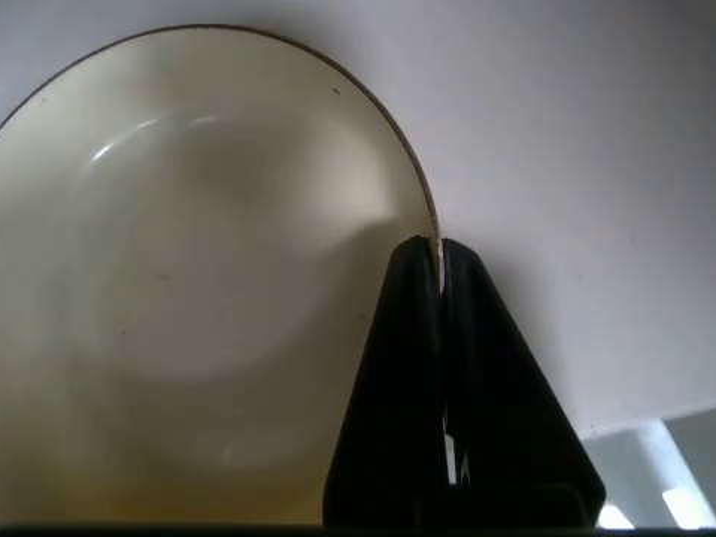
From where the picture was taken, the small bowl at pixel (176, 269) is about 18 centimetres away.
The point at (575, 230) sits 14 centimetres from the camera.
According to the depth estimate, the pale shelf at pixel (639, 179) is 14 centimetres from the camera.
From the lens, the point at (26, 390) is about 17 centimetres away.
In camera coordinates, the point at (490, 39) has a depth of 15 centimetres.
